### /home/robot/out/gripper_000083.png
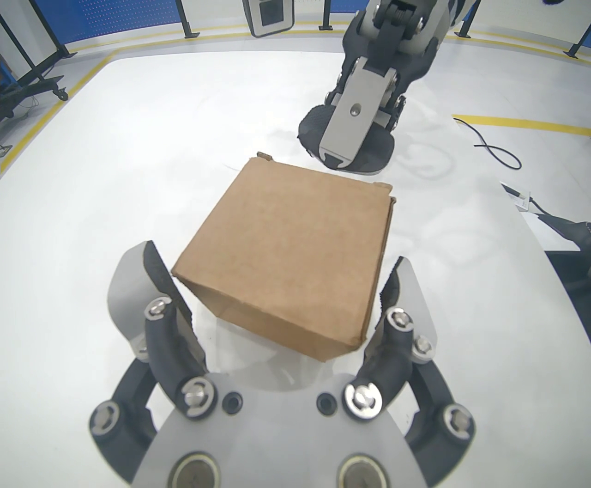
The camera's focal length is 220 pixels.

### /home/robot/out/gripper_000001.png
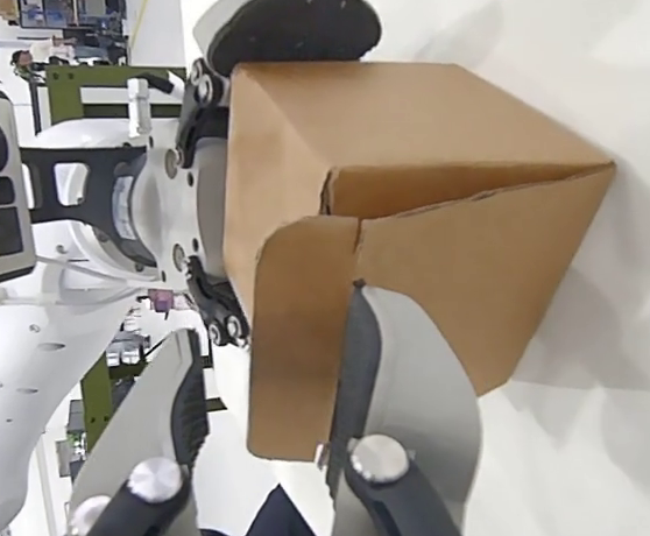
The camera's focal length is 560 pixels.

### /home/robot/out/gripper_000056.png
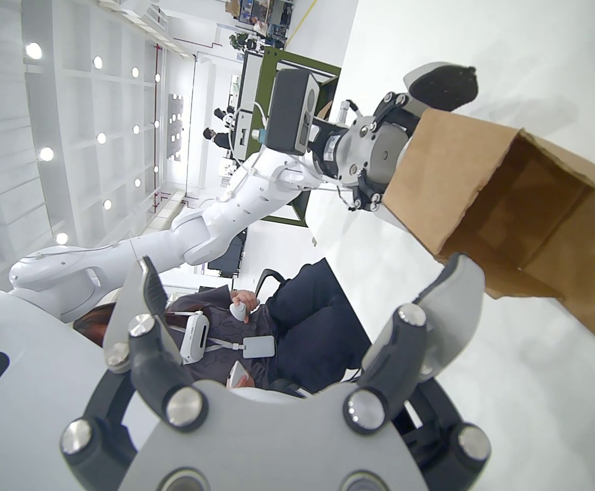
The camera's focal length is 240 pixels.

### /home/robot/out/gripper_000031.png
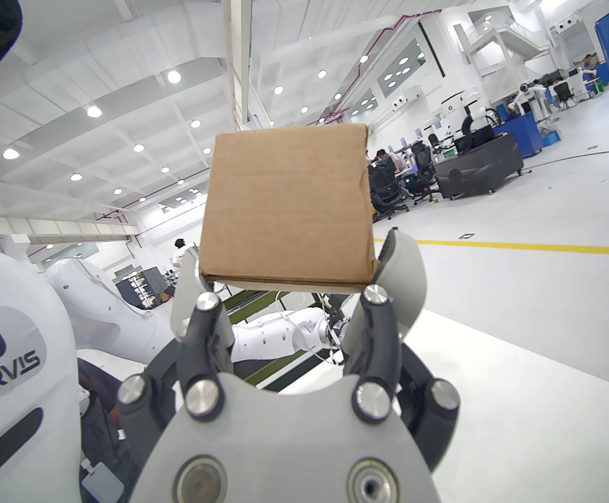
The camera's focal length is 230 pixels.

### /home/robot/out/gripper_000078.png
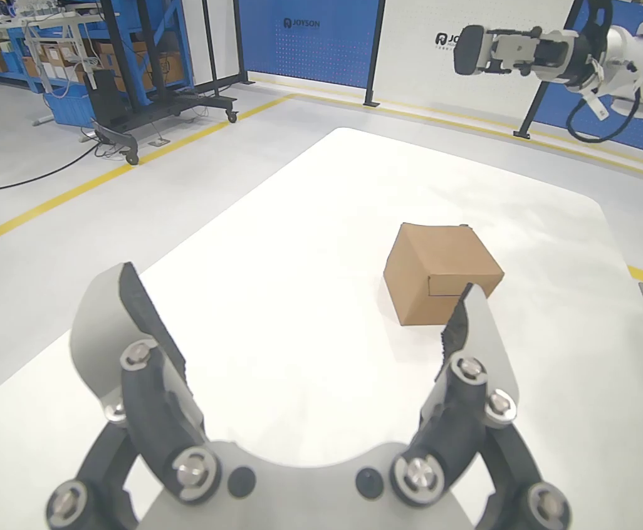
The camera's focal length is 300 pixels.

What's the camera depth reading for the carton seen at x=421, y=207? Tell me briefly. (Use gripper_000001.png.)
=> Somewhere near 12.9 centimeters.
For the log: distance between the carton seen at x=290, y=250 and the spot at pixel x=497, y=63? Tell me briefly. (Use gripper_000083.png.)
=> Estimated: 305.1 centimeters.
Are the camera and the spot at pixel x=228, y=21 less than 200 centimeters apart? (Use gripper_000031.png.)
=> no
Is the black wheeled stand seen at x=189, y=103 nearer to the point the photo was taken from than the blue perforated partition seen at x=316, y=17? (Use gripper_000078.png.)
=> yes
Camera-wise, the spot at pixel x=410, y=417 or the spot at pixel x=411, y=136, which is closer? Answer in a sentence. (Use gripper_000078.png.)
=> The spot at pixel x=410, y=417 sits closer.
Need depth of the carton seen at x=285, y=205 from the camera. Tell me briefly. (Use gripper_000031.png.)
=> Roughly 10.9 centimeters.
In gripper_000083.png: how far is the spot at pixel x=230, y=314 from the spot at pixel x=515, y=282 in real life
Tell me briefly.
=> About 23.2 centimeters, straight-line.
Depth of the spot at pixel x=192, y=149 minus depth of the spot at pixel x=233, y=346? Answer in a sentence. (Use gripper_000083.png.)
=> It's 10.9 centimeters farther away.
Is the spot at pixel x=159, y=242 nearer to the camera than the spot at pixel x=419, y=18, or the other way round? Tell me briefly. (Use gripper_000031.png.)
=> Going with the spot at pixel x=419, y=18.
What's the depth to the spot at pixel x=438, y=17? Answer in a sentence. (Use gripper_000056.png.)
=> It's roughly 26.4 centimeters from the lens.
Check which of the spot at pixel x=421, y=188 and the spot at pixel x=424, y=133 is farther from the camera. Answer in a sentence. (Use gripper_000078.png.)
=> The spot at pixel x=424, y=133 is the farther one.
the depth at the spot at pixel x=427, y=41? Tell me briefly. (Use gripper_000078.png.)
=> Depth: 252.8 centimeters.
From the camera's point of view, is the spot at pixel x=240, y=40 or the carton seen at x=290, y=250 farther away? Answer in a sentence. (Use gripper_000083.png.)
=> The farther one is the spot at pixel x=240, y=40.
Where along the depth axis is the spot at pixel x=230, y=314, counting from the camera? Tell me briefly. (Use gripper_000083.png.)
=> 12.6 centimeters.
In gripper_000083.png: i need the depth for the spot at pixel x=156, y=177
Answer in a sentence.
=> It's roughly 23.7 centimeters from the lens.
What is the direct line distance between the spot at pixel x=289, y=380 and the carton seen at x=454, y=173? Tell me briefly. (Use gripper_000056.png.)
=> About 74.2 centimeters.
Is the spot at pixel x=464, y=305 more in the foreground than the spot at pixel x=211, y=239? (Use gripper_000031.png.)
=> no
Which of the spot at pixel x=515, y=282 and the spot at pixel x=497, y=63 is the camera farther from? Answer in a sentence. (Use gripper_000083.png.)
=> The spot at pixel x=497, y=63 is the farther one.
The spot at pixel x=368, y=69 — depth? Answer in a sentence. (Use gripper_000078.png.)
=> I'd estimate 286.7 centimeters.
